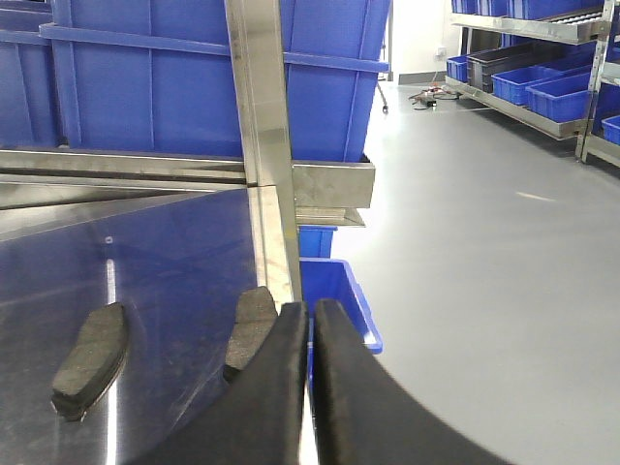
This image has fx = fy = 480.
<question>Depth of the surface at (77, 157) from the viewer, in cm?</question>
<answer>66.3cm</answer>
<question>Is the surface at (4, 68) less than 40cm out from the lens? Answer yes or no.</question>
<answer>No</answer>
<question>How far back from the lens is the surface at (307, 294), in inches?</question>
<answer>51.8in</answer>
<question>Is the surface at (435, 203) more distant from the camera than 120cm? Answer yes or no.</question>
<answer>Yes</answer>
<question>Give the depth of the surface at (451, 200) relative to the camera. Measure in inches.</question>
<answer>98.7in</answer>
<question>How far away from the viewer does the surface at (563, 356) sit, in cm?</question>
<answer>146.6cm</answer>
